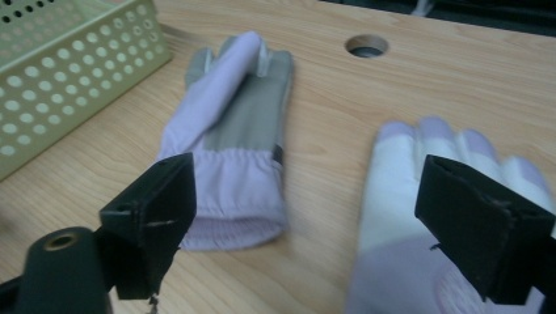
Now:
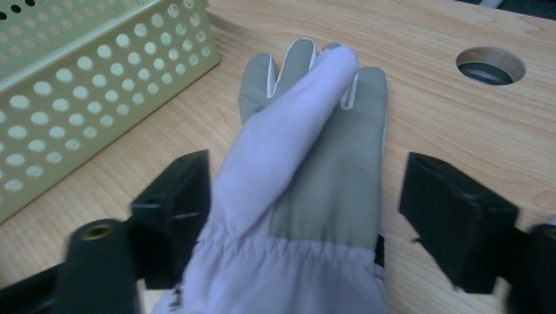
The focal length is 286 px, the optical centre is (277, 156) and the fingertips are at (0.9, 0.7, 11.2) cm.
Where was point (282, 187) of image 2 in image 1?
[211, 121]
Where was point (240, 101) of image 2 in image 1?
[185, 80]
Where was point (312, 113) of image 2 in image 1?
[229, 74]
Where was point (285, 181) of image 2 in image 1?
[213, 117]
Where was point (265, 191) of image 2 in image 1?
[199, 124]
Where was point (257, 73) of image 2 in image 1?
[198, 60]
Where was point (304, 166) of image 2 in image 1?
[228, 111]
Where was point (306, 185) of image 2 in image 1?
[229, 121]
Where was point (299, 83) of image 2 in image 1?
[221, 57]
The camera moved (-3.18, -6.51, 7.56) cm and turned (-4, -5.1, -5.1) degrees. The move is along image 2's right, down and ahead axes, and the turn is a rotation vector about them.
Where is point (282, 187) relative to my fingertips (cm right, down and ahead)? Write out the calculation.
In image 1: (211, 121)
Lens distortion: small
Corrected for the turn = (211, 121) rotated by (4, 5.1, 5.1) degrees = (241, 97)
Disparity in y = 97 - 187 = -90 px
Pixels from centre = 97 - 156 = -59 px
Depth = (focal length · move down - pixels from centre · move ahead) / disparity = (286 · (-6.51) - (-59) · 7.56) / (-90) = (-1861.86 - (-446.04)) / (-90) = -1415.82 / (-90) = 15.7 cm
Right of the camera = (x - centre x) · depth / focal length = (282 - 277) · 15.7 / 286 = 0.3 cm
Down from the camera = (y - centre y) · depth / focal length = (187 - 156) · 15.7 / 286 = 1.7 cm
From the fingertips = (right, down, depth) - fingertips = (0.3, 1.7, 15.7) - (0.9, 0.7, 11.2) = (-0.6, 1.0, 4.5) cm
Would the fingertips close on that exact spot? no
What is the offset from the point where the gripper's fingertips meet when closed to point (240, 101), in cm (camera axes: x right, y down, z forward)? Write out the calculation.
In image 1: (185, 80)
Lens distortion: small
Corrected for the turn = (185, 80) rotated by (4, 5.1, 5.1) degrees = (219, 53)
Disparity in y = 53 - 101 = -48 px
Pixels from centre = 53 - 156 = -103 px
Depth = (focal length · move down - pixels from centre · move ahead) / disparity = (286 · (-6.51) - (-103) · 7.56) / (-48) = (-1861.86 - (-778.68)) / (-48) = -1083.18 / (-48) = 22.6 cm
Right of the camera = (x - centre x) · depth / focal length = (240 - 277) · 22.6 / 286 = -2.9 cm
Down from the camera = (y - centre y) · depth / focal length = (101 - 156) · 22.6 / 286 = -4.3 cm
From the fingertips = (right, down, depth) - fingertips = (-2.9, -4.3, 22.6) - (0.9, 0.7, 11.2) = (-3.8, -5.0, 11.4) cm
Would the fingertips close on that exact spot? no
